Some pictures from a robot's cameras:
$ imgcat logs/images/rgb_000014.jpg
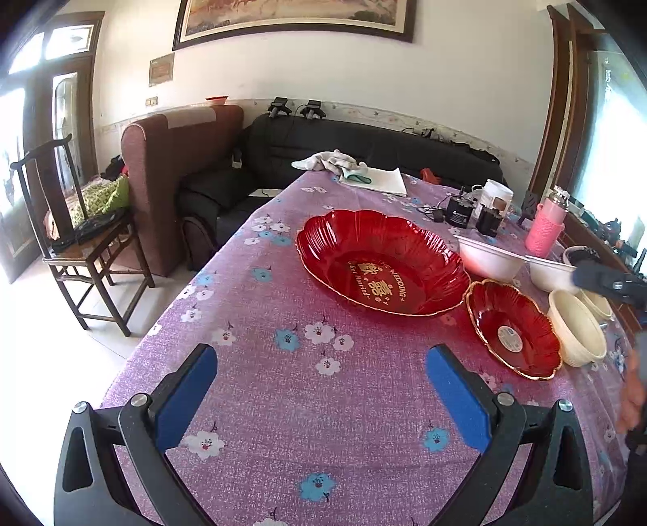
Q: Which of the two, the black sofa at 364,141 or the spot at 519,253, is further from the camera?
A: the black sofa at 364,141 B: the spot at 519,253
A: A
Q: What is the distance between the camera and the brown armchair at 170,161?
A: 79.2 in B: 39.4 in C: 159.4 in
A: B
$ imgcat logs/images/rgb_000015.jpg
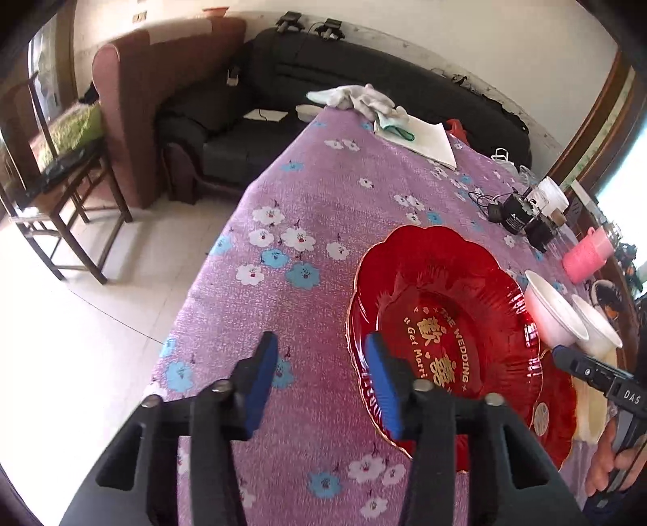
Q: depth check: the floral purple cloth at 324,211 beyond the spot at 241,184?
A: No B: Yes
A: A
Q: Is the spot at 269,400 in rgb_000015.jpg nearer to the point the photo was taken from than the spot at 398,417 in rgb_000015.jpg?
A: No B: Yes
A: A
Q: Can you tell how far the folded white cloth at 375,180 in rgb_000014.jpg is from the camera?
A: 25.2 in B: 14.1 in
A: A
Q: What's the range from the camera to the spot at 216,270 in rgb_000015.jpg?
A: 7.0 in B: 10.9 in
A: A
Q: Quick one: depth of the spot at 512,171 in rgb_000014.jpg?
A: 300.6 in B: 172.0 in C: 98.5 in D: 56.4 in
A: D
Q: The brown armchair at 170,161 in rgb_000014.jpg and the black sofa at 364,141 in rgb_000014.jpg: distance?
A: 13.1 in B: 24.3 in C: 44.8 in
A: C
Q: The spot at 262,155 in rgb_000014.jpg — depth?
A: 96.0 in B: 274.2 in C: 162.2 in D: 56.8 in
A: D
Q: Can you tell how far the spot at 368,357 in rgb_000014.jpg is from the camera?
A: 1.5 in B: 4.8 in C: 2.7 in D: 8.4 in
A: D
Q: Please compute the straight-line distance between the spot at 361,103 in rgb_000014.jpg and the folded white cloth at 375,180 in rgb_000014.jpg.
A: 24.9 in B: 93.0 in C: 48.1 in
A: C
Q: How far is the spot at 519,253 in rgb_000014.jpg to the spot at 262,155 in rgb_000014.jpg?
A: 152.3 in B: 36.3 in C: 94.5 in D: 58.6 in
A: D
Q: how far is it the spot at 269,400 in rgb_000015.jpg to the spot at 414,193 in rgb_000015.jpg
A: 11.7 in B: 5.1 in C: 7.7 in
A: A
